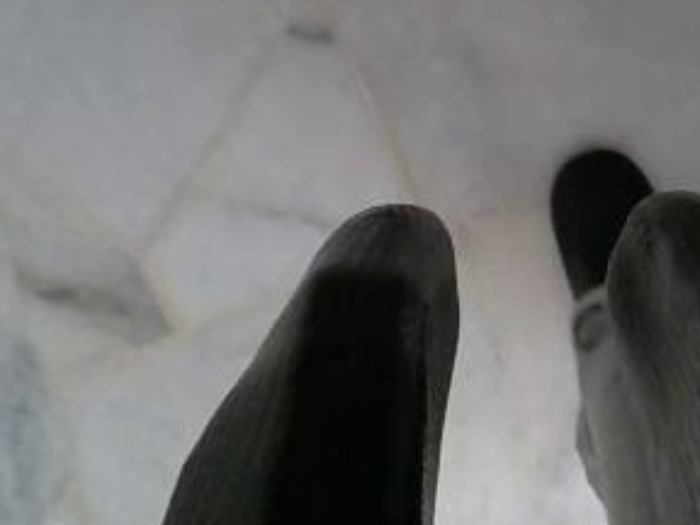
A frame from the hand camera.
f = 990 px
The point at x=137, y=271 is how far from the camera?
Approx. 71 cm
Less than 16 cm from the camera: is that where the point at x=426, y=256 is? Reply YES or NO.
YES
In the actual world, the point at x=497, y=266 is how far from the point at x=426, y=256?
Approx. 57 cm
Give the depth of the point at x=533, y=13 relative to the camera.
Approx. 63 cm
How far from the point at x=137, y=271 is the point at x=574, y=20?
Approx. 34 cm
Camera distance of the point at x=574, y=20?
Approx. 62 cm
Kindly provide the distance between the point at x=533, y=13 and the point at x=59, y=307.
Approx. 39 cm
